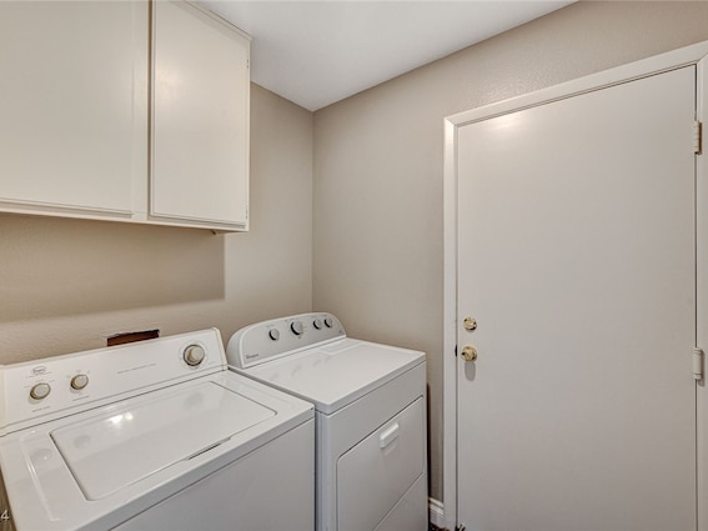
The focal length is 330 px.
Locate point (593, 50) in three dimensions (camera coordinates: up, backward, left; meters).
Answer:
(0.85, -1.36, -0.94)

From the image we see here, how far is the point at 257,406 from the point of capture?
1.11 metres

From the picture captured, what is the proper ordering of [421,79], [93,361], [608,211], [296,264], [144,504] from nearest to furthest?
[144,504], [93,361], [608,211], [421,79], [296,264]

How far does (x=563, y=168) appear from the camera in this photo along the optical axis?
4.59 feet

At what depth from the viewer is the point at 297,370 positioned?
4.79 ft

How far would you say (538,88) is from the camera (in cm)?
147

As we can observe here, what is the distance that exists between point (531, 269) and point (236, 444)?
1.32 meters

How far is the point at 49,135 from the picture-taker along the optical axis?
950mm

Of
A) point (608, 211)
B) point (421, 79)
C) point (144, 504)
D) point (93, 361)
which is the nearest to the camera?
point (144, 504)

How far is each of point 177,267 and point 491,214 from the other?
1.52 m

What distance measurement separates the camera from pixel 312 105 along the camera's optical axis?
2198 mm

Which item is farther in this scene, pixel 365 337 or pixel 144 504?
pixel 365 337

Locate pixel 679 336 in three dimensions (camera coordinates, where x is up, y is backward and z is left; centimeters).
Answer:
(-25, -120, -112)

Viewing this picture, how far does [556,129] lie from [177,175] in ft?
5.06

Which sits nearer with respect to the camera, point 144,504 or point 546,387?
point 144,504

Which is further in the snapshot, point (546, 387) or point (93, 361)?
point (546, 387)

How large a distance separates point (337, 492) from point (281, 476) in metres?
0.26

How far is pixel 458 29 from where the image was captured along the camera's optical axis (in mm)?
1511

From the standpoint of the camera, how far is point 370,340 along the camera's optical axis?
2029 millimetres

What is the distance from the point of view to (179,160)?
1.26 metres

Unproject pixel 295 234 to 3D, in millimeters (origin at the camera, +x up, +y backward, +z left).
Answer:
(208, -2194, 397)

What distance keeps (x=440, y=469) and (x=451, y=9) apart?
7.05 feet

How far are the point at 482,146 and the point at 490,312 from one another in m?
0.78
